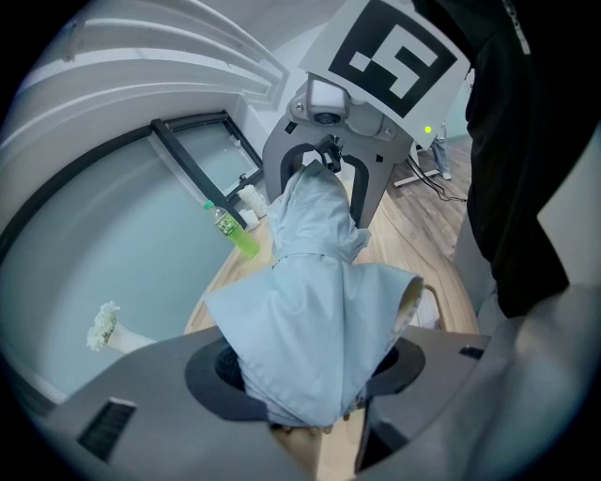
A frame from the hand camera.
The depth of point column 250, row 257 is 511 millimeters.
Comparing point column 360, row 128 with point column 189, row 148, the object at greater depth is point column 189, row 148.
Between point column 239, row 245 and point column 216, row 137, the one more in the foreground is point column 239, row 245.
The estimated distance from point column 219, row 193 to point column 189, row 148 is 509 millimeters.
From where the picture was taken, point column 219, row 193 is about 982 millimeters away.
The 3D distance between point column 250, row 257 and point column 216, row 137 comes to 1464 millimeters.
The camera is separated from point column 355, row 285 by 82 millimeters.
